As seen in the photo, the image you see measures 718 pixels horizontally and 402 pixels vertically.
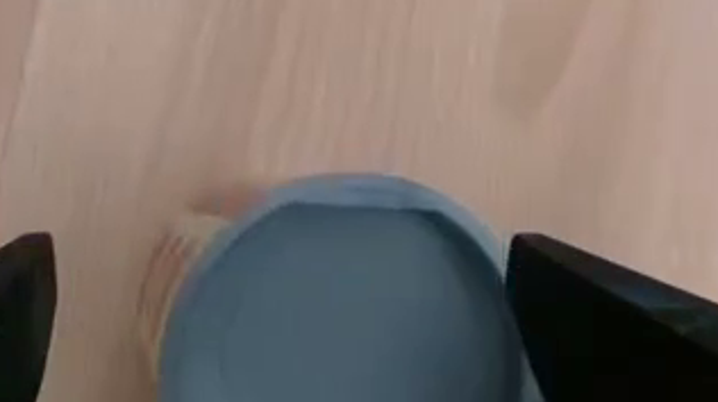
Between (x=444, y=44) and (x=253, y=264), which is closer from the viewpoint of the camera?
(x=253, y=264)

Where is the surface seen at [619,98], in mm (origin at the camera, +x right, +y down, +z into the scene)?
(67, -28, 208)

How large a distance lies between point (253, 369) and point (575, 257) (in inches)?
2.16

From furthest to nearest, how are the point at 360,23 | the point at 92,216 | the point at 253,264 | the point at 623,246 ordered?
the point at 623,246, the point at 360,23, the point at 92,216, the point at 253,264

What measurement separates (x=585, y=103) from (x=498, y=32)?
0.099 feet

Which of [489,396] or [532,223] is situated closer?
[489,396]

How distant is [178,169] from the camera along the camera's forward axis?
0.165m

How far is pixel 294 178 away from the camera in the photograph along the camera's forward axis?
0.175 m

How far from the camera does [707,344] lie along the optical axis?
7.9 cm

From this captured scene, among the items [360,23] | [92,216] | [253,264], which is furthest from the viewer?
[360,23]

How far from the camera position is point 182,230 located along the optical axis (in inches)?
6.47

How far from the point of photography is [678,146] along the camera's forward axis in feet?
0.703

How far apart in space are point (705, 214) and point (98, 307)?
0.528ft

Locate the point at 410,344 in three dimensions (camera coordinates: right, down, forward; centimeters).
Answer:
(0.8, 2.5, 13.4)

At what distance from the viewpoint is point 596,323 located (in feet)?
0.310

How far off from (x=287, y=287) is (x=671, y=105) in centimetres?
13.5

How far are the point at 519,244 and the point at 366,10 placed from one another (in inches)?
3.50

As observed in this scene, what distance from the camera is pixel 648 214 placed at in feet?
0.691

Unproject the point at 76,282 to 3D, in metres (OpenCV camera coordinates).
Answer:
(-0.062, 0.018, 0.156)

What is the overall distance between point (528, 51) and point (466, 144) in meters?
0.030

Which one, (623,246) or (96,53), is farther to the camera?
(623,246)

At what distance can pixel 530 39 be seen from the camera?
0.199 m

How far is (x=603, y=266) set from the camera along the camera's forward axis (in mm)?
101
